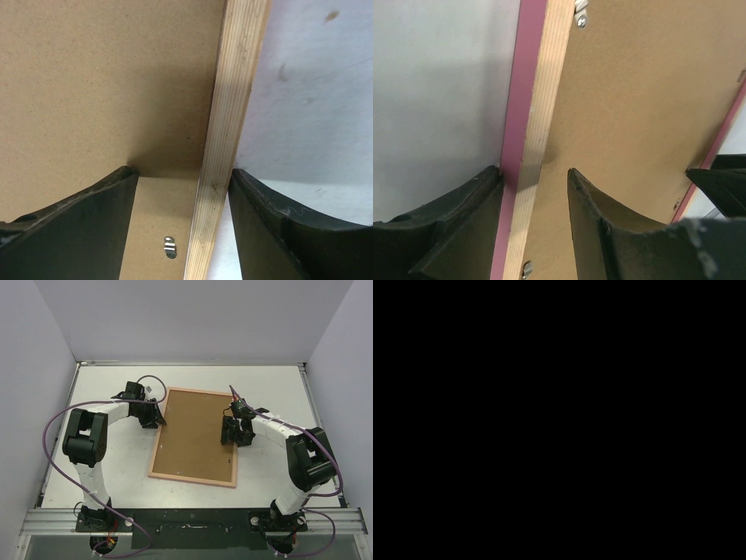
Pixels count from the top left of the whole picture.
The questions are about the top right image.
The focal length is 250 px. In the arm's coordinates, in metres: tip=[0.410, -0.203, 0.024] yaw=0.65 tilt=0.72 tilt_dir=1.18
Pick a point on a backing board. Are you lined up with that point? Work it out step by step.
Backing board: pixel (645, 87)
Where the gripper would land if lowered straight down: (533, 171)
Offset right in the picture ≈ 0.113 m
Offset up in the picture ≈ 0.027 m
Picture right, in the arm's axes = (cos(yaw), sin(yaw)) = (cos(0.65), sin(0.65)) = (0.796, 0.605)
Picture up, in the arm's axes = (-sin(yaw), cos(yaw)) = (-0.605, 0.796)
Move = offset right × picture right + offset up × picture up = 0.113 × (0.796, 0.605) + 0.027 × (-0.605, 0.796) = (0.074, 0.090) m
New position = tip + move = (0.410, -0.203) + (0.074, 0.090) = (0.484, -0.113) m
Length of the move = √(0.074² + 0.090²) = 0.117 m
Lined up (within 0.02 m)? 0.117 ≥ 0.02, so no
